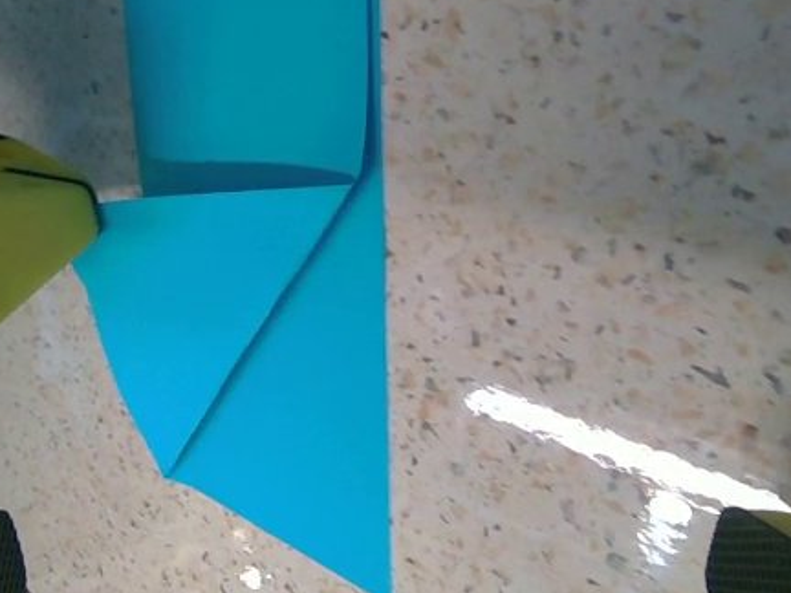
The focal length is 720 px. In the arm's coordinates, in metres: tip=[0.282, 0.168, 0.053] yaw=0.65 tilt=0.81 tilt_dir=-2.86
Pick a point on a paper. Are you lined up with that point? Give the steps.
Paper: at (246, 17)
Where the gripper would land if it went straight down: (551, 437)
Error right in the picture ≈ -0.081 m
Error up in the picture ≈ 0.080 m
Picture right, in the arm's axes = (cos(yaw), sin(yaw)) = (cos(0.65), sin(0.65)) = (0.796, 0.605)
Picture up, in the arm's axes = (-sin(yaw), cos(yaw)) = (-0.605, 0.796)
Move = error right × picture right + error up × picture up = -0.081 × (0.796, 0.605) + 0.080 × (-0.605, 0.796) = (-0.113, 0.015) m
Target = tip + move = (0.282, 0.168) + (-0.113, 0.015) = (0.169, 0.183) m
Length of the move = √((-0.113)² + 0.015²) = 0.114 m
Lined up (within 0.02 m)? 0.114 ≥ 0.02, so no
